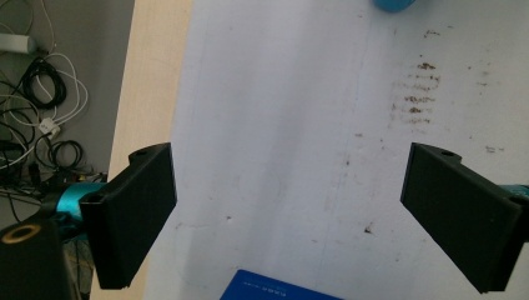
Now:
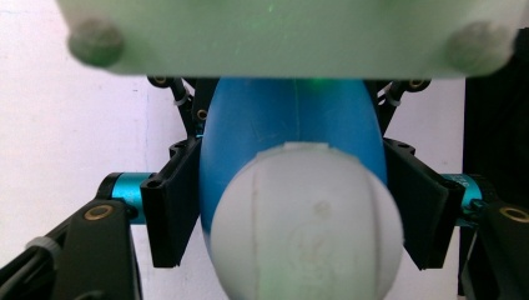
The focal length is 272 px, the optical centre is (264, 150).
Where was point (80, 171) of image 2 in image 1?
[294, 83]
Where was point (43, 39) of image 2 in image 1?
out of view
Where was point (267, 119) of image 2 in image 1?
out of view
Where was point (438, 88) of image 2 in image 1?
out of view
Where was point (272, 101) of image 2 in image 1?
out of view
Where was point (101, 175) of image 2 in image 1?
[313, 89]
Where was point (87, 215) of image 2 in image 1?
on the gripper
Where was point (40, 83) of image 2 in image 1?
out of view
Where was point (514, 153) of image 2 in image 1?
out of view
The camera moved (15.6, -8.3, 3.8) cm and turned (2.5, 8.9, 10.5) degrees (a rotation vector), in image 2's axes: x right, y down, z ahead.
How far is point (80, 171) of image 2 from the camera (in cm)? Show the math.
In image 1: (294, 83)
Lens distortion: small
Corrected for the turn = (294, 83) rotated by (-2.5, -8.9, -10.5) degrees = (240, 95)
Parallax in x = 240 - 80 = 160 px
Pixels from centre = 240 - 264 = -24 px
Depth = (focal length * move right - pixels from centre * move ahead) / parallax = (272 * 15.6 - (-24) * 3.8) / 160 = (4243.2 - (-91.2)) / 160 = 4334.4 / 160 = 27.1 cm
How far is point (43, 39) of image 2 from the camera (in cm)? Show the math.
In image 1: out of view, so can't triangulate
Depth by eye ≈ 26.4 cm
